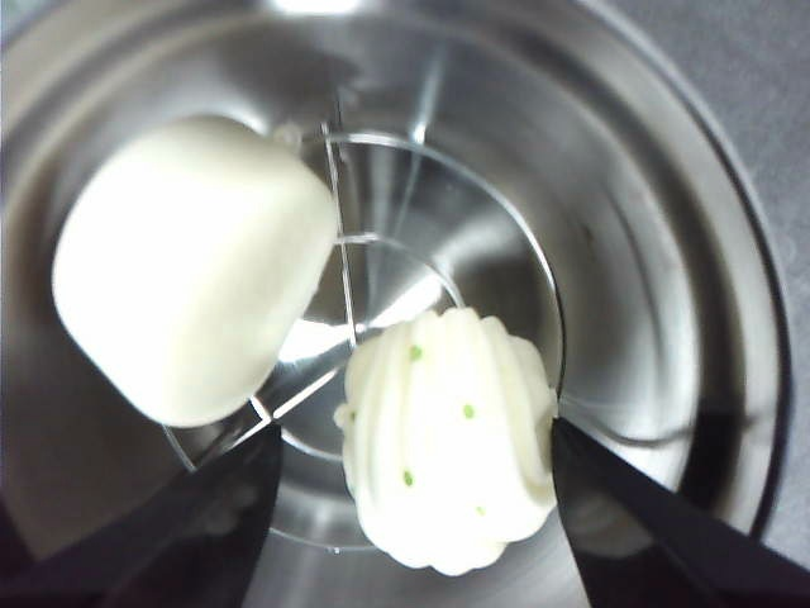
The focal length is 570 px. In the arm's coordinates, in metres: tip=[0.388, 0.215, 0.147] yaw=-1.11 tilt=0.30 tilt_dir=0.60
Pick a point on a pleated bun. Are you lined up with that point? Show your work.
Pleated bun: pixel (451, 443)
Spot straight below the gripper: (419, 439)
Offset right in the image ≈ 0.006 m
Offset up in the image ≈ 0.000 m
Image right, in the arm's axes = (cos(yaw), sin(yaw)) = (cos(-1.11), sin(-1.11)) = (0.445, -0.896)
Image up, in the arm's axes = (-sin(yaw), cos(yaw)) = (0.896, 0.445)
Move = offset right × image right + offset up × image up = 0.006 × (0.445, -0.896) + 0.000 × (0.896, 0.445) = (0.003, -0.005) m
Goal = tip + move = (0.388, 0.215) + (0.003, -0.005) = (0.391, 0.210) m
Length of the move = √(0.003² + (-0.005)²) = 0.006 m
Lined up (within 0.02 m)? 0.006 < 0.02, so yes
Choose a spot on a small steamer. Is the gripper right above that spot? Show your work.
Small steamer: pixel (658, 253)
Spot straight below the gripper: (419, 439)
Offset right in the image ≈ 0.067 m
Offset up in the image ≈ 0.041 m
Image right, in the arm's axes = (cos(yaw), sin(yaw)) = (cos(-1.11), sin(-1.11)) = (0.445, -0.896)
Image up, in the arm's axes = (-sin(yaw), cos(yaw)) = (0.896, 0.445)
Move = offset right × image right + offset up × image up = 0.067 × (0.445, -0.896) + 0.041 × (0.896, 0.445) = (0.067, -0.042) m
Goal = tip + move = (0.388, 0.215) + (0.067, -0.042) = (0.455, 0.173) m
Length of the move = √(0.067² + (-0.042)²) = 0.079 m
Lined up (within 0.02 m)? 0.079 ≥ 0.02, so no
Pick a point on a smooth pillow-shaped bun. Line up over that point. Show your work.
Smooth pillow-shaped bun: pixel (190, 266)
Spot straight below the gripper: (419, 439)
Offset right in the image ≈ -0.042 m
Offset up in the image ≈ 0.037 m
Image right, in the arm's axes = (cos(yaw), sin(yaw)) = (cos(-1.11), sin(-1.11)) = (0.445, -0.896)
Image up, in the arm's axes = (-sin(yaw), cos(yaw)) = (0.896, 0.445)
Move = offset right × image right + offset up × image up = -0.042 × (0.445, -0.896) + 0.037 × (0.896, 0.445) = (0.014, 0.054) m
Goal = tip + move = (0.388, 0.215) + (0.014, 0.054) = (0.402, 0.269) m
Length of the move = √(0.014² + 0.054²) = 0.056 m
Lined up before moving (within 0.02 m)? 0.056 ≥ 0.02, so no
